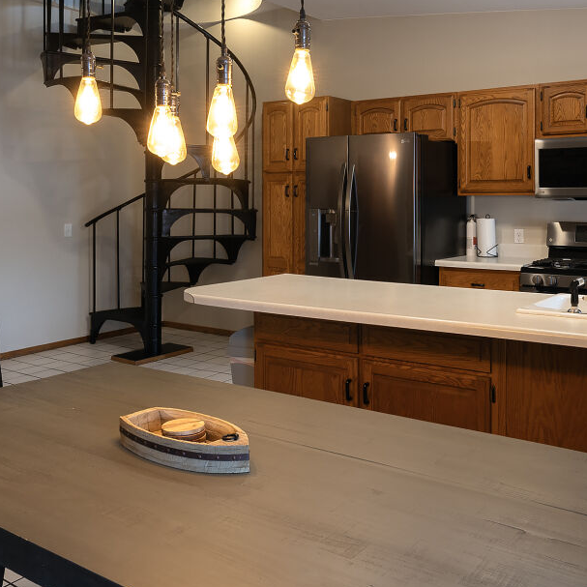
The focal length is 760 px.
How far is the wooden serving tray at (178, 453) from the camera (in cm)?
169.9
